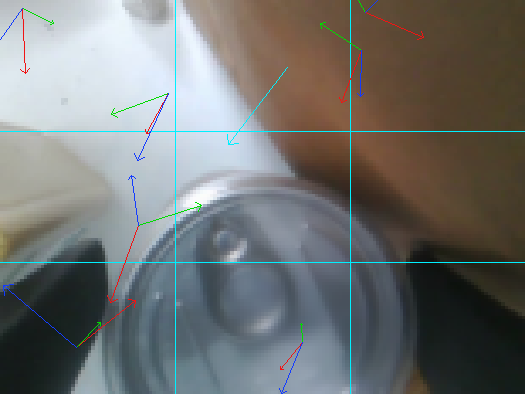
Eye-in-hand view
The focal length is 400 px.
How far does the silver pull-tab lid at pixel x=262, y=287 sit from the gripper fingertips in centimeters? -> 3 cm
